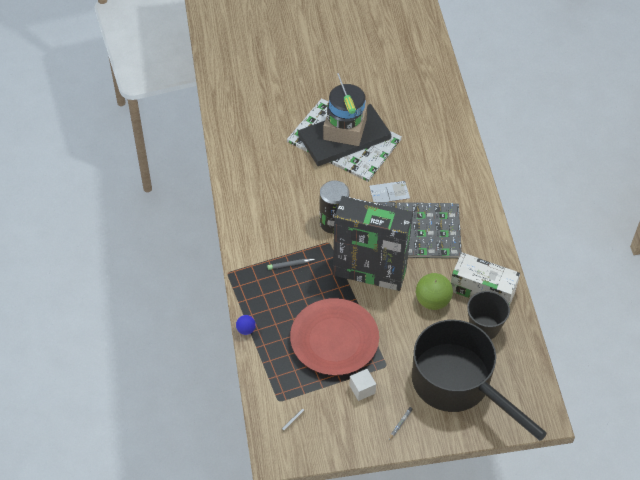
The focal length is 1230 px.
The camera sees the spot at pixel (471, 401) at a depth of 2.5 m.
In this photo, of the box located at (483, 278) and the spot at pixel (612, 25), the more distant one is the spot at pixel (612, 25).
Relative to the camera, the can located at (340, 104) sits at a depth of 2.8 m.
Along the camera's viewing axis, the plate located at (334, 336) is 2.6 m out.
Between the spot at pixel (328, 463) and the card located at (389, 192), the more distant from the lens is the card located at (389, 192).
